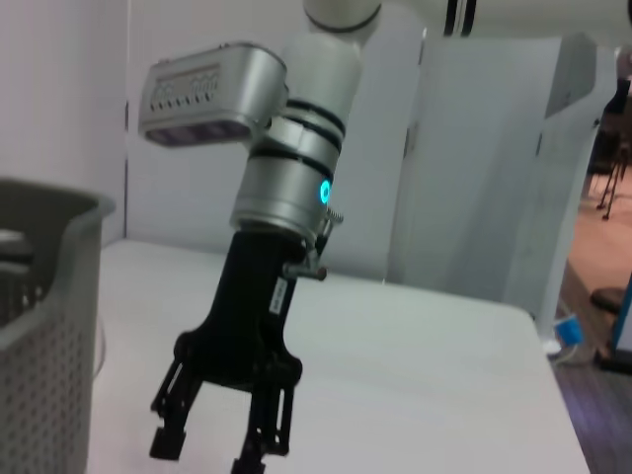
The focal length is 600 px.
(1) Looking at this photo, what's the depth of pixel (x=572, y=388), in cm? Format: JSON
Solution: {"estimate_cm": 205.0}
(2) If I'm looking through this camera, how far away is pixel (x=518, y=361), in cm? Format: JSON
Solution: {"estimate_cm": 65.8}
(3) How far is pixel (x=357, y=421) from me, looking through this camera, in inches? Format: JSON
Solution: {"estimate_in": 20.2}
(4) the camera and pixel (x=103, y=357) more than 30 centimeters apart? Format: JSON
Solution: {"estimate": true}
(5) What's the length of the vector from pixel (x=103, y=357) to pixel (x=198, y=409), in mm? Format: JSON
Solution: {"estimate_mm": 126}
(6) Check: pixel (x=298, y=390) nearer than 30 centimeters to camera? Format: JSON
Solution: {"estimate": false}
